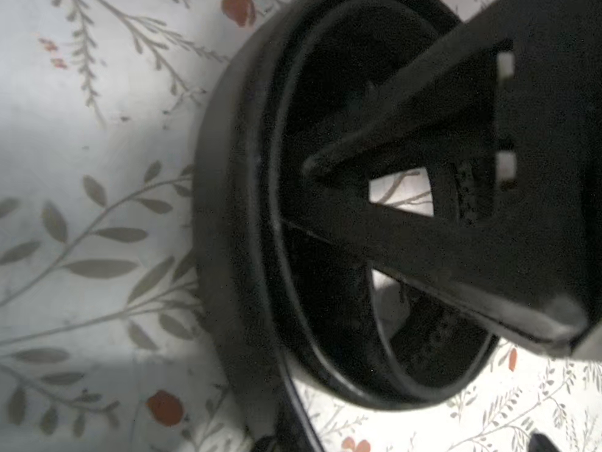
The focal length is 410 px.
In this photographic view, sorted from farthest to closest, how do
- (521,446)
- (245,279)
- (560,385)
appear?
1. (560,385)
2. (521,446)
3. (245,279)

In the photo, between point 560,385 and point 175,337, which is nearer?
point 175,337

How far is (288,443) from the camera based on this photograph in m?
0.10

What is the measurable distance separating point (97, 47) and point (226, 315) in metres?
0.07

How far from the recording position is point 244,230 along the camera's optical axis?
0.313ft

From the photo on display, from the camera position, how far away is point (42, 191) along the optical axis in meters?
0.10

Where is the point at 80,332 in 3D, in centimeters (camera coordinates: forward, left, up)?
(10.4, 4.6, -2.2)

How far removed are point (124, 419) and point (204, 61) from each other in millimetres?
86

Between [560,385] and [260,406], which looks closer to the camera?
[260,406]

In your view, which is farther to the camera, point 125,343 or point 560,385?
point 560,385

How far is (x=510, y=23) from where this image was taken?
0.08 m

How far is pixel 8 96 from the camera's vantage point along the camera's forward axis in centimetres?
10.2

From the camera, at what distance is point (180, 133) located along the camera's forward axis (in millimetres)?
118

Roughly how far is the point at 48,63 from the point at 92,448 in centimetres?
7.9

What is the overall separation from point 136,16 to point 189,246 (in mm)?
55

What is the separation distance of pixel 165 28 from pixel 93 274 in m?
0.06

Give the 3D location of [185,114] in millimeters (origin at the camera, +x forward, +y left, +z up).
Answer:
(119, 28, 27)

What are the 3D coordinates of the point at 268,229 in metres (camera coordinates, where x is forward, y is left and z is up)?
(0.096, 0.006, -0.001)

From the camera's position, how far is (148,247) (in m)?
0.11

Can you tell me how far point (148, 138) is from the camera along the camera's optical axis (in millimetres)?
114

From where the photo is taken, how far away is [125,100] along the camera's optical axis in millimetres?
112

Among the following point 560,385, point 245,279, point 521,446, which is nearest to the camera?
point 245,279
